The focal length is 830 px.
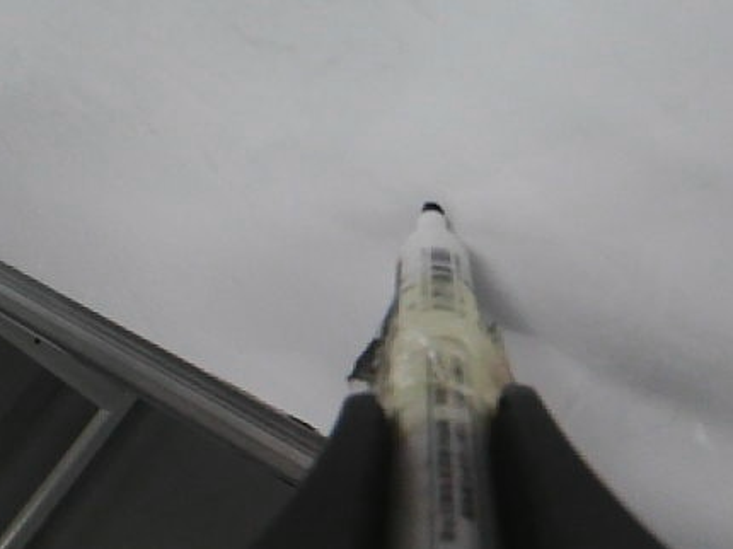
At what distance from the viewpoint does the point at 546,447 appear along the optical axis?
3.74 inches

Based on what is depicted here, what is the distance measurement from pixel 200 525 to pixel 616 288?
106.3 centimetres

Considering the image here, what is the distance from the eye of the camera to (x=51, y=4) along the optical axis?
0.754ft

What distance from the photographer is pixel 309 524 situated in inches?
3.26

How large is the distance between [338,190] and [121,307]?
11.0cm

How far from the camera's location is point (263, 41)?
0.632 feet

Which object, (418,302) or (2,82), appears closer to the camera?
(418,302)

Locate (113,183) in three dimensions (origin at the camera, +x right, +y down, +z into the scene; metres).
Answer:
(-0.073, -0.027, 0.250)

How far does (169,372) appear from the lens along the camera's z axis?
275mm

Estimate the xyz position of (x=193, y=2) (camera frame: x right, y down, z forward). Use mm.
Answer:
(-41, -64, 200)

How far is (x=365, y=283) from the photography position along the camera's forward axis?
0.685 ft

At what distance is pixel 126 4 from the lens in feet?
0.700

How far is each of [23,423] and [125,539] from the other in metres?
0.213

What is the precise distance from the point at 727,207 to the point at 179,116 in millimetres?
138

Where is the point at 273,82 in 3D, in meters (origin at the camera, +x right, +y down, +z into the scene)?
(-0.022, -0.045, 0.196)

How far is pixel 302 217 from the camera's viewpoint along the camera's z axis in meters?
0.211

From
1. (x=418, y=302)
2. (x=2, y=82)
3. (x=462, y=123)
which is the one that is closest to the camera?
(x=418, y=302)

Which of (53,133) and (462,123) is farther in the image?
(53,133)

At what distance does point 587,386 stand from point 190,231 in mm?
119

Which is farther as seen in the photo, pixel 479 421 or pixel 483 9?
pixel 483 9

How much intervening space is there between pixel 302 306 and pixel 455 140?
0.241 ft

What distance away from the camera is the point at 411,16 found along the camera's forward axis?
16.7 centimetres

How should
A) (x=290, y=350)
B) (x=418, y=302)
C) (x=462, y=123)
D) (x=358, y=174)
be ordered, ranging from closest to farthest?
1. (x=418, y=302)
2. (x=462, y=123)
3. (x=358, y=174)
4. (x=290, y=350)
